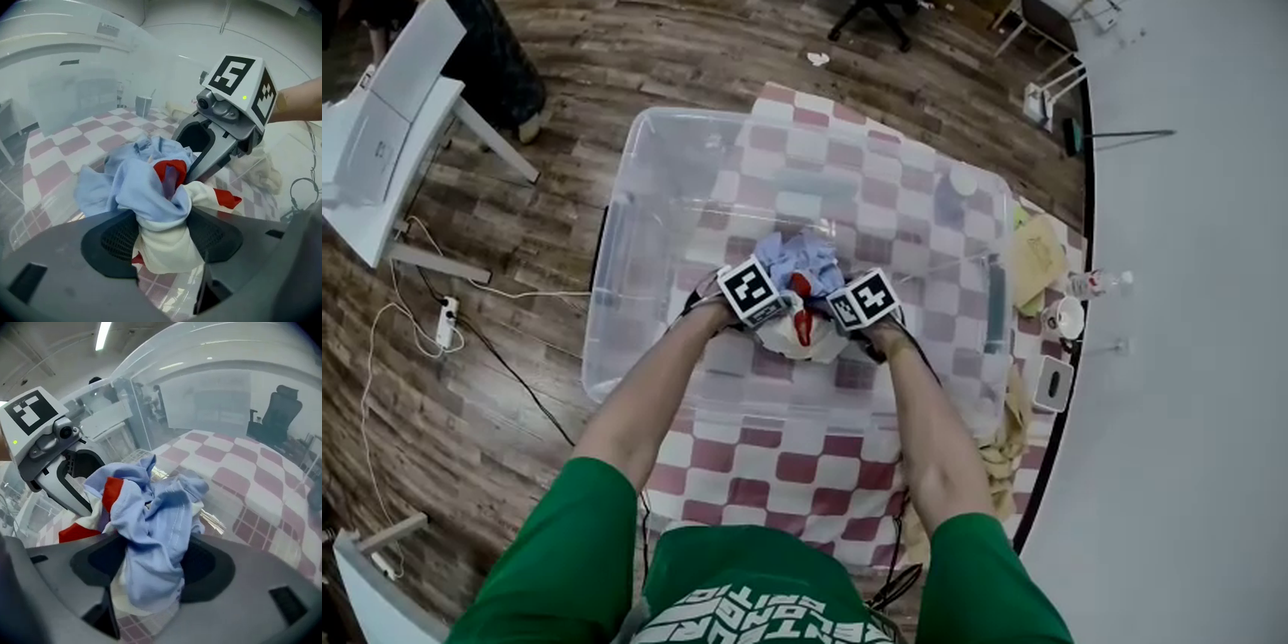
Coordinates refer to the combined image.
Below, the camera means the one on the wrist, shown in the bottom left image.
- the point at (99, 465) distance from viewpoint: 0.135 m
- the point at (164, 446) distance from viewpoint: 0.352 m
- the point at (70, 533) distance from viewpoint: 0.072 m
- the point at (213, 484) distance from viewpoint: 0.200 m
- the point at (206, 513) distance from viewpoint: 0.165 m
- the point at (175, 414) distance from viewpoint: 0.168 m
